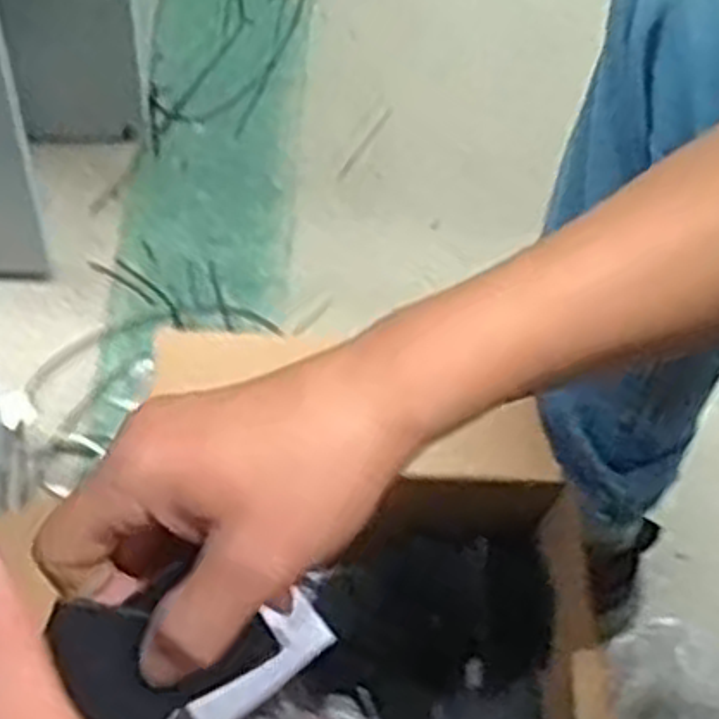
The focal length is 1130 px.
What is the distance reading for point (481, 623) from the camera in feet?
2.42

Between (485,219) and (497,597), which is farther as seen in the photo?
(485,219)

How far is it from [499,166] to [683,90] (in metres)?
0.56

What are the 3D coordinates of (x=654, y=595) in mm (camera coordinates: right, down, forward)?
(225, 181, 870)

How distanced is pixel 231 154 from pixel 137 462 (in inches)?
27.36

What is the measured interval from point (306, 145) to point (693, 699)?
56.5 cm

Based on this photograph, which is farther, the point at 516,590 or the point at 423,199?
the point at 423,199

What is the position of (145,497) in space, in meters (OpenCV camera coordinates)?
(-0.070, 0.045, 0.365)

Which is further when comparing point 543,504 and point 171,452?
point 543,504

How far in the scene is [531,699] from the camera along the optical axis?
2.380 feet

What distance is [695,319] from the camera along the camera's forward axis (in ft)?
1.25

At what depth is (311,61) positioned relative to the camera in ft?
3.53

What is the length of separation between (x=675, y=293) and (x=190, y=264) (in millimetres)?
638

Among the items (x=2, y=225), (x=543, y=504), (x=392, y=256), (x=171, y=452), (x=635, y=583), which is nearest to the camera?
(x=171, y=452)

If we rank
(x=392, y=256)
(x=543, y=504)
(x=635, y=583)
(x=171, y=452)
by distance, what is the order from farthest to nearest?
(x=392, y=256) → (x=635, y=583) → (x=543, y=504) → (x=171, y=452)

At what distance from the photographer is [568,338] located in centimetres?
37.5

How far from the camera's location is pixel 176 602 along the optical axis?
1.199 feet

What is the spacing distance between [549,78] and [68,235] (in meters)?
0.49

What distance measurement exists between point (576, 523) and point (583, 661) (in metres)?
0.10

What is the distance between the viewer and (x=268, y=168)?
3.344 feet

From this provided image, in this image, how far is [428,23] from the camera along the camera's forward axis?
1.11 m

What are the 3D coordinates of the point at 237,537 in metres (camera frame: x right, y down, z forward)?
(-0.039, 0.057, 0.361)

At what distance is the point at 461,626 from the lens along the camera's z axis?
73.8 cm
